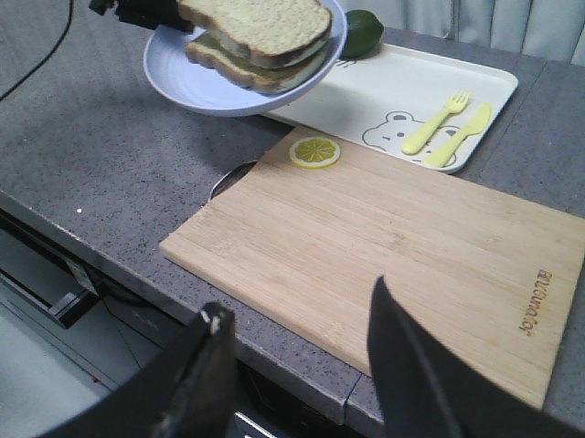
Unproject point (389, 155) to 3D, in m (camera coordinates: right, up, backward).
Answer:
(0.112, 0.059, -0.506)

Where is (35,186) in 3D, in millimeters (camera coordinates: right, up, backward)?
(-291, 25, -518)

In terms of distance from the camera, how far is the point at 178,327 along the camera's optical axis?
18.68 inches

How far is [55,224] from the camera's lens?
472mm

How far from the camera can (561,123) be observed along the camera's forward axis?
0.567m

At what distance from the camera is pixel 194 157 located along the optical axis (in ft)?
1.791

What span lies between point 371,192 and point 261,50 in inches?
6.98

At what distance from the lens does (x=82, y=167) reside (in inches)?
21.27

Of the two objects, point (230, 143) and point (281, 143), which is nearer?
point (281, 143)

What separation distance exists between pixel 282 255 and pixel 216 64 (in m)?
0.230

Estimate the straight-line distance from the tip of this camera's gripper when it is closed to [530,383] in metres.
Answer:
0.267

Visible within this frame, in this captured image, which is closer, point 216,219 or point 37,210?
point 216,219

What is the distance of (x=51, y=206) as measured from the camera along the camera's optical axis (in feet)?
1.614

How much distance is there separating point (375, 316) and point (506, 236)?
351 mm

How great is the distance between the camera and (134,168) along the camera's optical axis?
535mm

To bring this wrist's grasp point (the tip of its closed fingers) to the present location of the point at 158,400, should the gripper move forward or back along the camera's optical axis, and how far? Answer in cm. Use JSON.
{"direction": "back", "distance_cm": 4.5}

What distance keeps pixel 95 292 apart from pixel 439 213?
432mm

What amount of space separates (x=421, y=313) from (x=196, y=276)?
0.199 m

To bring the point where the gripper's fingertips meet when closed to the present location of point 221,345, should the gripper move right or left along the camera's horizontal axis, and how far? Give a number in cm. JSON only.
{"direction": "left", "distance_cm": 1.8}

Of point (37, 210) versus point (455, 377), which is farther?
point (37, 210)

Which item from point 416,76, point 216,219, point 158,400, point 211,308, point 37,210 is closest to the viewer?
point 158,400

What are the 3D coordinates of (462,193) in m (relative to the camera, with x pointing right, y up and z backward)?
(0.173, 0.015, -0.453)

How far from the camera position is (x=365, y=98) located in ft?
2.055

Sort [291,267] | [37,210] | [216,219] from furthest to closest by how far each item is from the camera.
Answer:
[37,210]
[216,219]
[291,267]

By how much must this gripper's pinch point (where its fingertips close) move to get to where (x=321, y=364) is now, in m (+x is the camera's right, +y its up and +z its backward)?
(0.021, -0.087, -0.227)

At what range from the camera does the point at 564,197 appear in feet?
1.537

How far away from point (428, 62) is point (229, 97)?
0.362 metres
